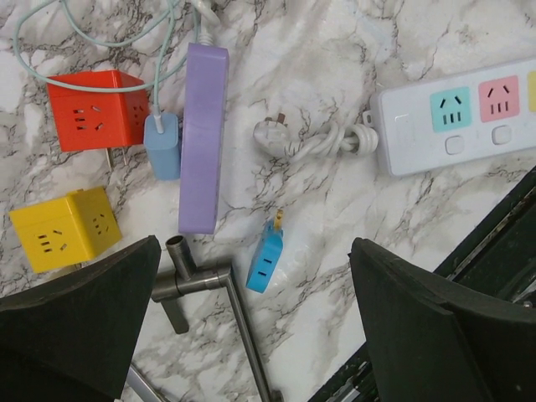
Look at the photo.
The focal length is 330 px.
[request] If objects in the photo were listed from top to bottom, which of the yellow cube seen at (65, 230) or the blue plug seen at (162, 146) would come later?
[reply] the yellow cube
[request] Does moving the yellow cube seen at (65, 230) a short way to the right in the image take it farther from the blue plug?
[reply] no
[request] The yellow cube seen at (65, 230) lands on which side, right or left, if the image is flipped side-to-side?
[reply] right
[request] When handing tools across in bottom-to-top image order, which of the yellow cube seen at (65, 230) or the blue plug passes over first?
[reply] the yellow cube
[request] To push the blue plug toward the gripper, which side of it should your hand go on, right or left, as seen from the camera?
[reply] left
